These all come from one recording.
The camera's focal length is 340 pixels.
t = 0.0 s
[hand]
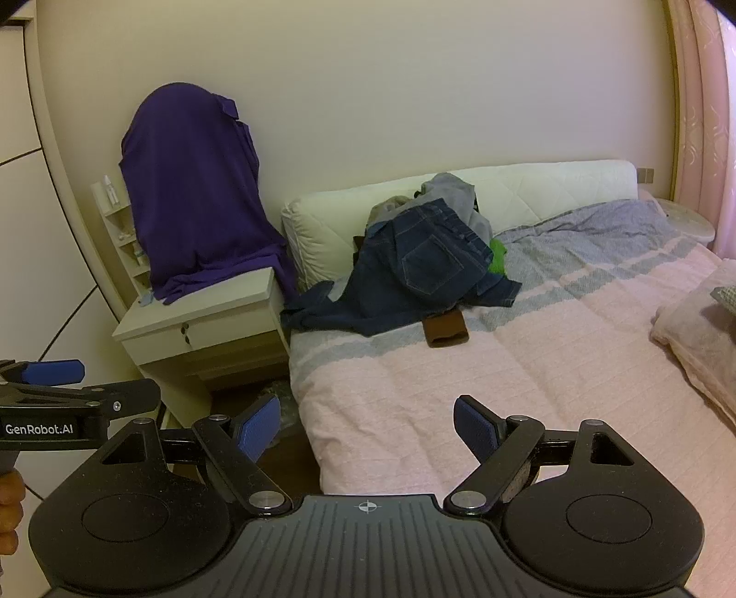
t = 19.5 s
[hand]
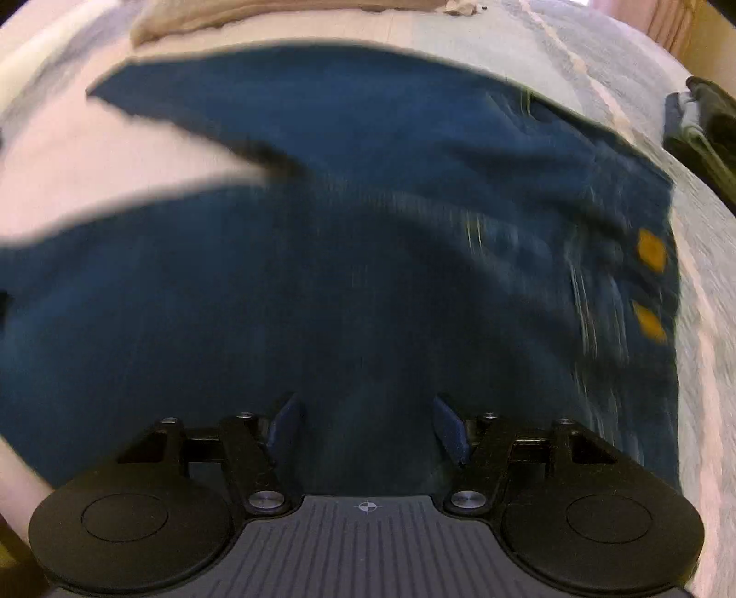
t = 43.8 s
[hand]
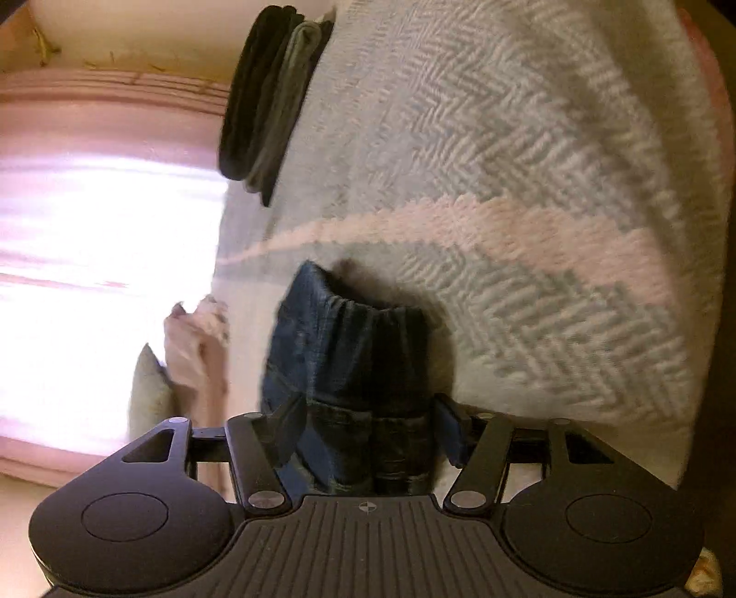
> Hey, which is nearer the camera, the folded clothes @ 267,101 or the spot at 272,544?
The spot at 272,544
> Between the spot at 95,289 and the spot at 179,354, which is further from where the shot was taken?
The spot at 95,289
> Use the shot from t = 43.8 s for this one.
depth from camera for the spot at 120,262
Roughly 1207 mm
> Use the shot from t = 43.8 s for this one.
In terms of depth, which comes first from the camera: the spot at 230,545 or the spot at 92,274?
The spot at 230,545
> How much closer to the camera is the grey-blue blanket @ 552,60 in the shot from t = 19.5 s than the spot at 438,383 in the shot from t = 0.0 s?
334 mm
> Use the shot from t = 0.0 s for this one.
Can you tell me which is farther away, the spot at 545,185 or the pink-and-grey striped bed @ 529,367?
The spot at 545,185
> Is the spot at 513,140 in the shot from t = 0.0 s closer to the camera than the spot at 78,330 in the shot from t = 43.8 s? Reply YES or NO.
YES
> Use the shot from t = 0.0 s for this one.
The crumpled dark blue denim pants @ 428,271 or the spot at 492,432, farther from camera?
The crumpled dark blue denim pants @ 428,271
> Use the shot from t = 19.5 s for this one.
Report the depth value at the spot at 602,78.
Roughly 344 mm
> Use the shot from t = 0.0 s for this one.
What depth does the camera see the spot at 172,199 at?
Roughly 920 mm
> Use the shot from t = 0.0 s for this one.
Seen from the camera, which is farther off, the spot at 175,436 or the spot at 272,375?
The spot at 272,375
